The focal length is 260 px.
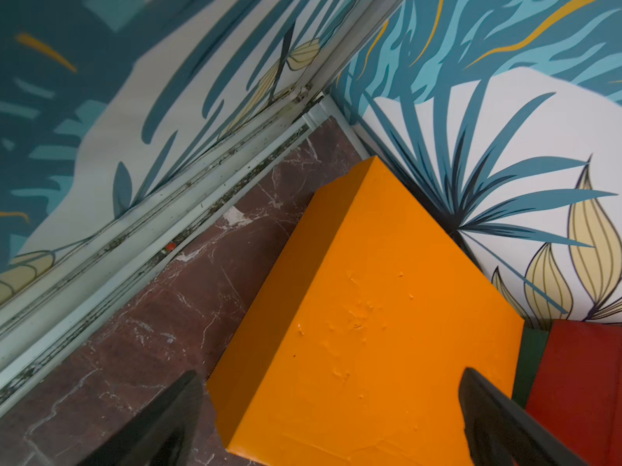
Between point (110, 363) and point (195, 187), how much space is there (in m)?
0.190

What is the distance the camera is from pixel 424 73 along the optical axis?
1.029 feet

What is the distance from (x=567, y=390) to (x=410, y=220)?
343 millimetres

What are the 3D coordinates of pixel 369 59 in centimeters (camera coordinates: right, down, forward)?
(8.0, -21.8, 34.5)

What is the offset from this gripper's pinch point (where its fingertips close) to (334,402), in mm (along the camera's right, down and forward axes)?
(13, 78, 116)

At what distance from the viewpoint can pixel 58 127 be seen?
11.8 cm

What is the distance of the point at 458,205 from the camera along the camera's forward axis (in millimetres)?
406

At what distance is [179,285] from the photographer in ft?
0.902

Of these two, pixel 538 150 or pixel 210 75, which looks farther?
pixel 538 150

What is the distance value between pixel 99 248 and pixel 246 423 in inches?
9.13

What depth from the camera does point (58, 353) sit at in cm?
23.3

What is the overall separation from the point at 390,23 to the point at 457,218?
0.938 feet

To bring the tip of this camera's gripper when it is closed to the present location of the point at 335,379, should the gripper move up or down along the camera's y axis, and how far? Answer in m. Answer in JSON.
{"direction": "down", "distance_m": 0.062}

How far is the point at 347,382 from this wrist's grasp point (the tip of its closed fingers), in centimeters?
14.4

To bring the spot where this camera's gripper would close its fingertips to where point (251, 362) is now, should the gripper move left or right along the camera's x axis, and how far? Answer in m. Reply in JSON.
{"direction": "left", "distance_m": 0.055}

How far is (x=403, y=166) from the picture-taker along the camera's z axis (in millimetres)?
424

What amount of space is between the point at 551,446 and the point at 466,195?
0.388 metres

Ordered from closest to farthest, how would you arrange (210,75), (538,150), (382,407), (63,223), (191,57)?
(191,57) → (210,75) → (63,223) → (382,407) → (538,150)

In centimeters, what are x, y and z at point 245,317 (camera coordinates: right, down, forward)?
(-7.1, 8.8, 29.7)

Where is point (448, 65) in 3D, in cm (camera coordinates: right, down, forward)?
(16.0, -18.3, 29.2)

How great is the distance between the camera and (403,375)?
0.250 meters

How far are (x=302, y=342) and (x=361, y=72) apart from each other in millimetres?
343

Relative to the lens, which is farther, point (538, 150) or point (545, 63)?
point (538, 150)

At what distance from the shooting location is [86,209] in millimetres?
214

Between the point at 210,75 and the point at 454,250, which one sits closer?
the point at 210,75

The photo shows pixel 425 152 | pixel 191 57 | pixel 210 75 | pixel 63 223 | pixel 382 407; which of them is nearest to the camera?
pixel 191 57

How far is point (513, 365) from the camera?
1.154 feet
